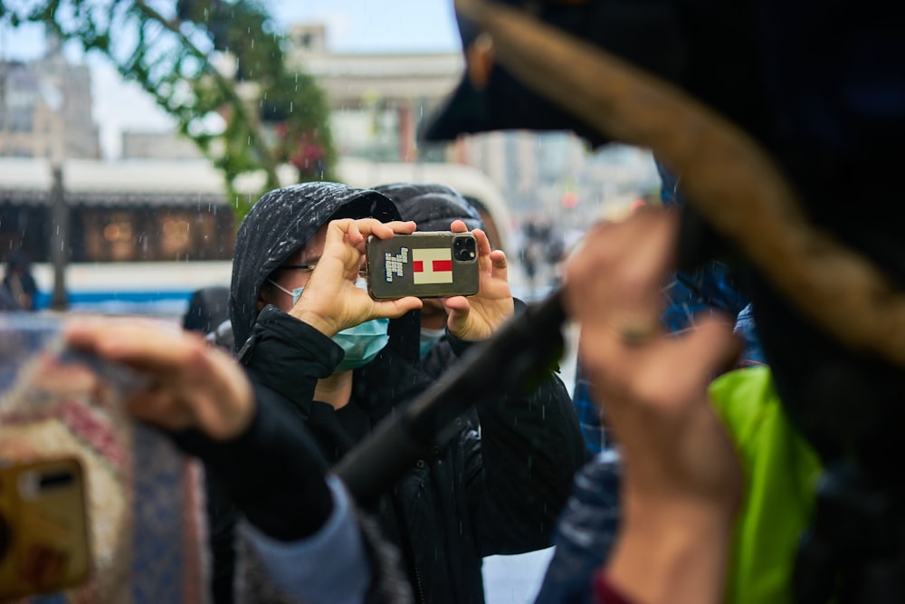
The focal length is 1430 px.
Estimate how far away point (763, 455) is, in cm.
125.1
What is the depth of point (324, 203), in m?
2.005
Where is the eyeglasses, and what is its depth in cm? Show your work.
Position in the image: (314, 266)
Endpoints: (277, 266), (366, 271)
Apparent size = √((366 − 277)² + (271 − 266)²) = 89 px
Real size ≈ 12.4 cm
Distance = focal length × real size ÷ apparent size = 1430 × 12.4 ÷ 89 = 199.2 cm
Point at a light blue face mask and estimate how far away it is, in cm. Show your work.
Position in the image: (355, 335)
Endpoints: (271, 280), (376, 354)
Apparent size = √((376 − 271)² + (354 − 280)²) = 128 px
Real size ≈ 18.2 cm
Distance = focal length × real size ÷ apparent size = 1430 × 18.2 ÷ 128 = 203.3 cm
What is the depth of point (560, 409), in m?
1.804
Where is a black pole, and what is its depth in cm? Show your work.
Position in the image: (455, 398)
Endpoints: (347, 487), (564, 310)
Apparent size = √((564 − 347)² + (487 − 310)²) = 280 px
Real size ≈ 24.9 cm
Distance = focal length × real size ÷ apparent size = 1430 × 24.9 ÷ 280 = 127.2 cm
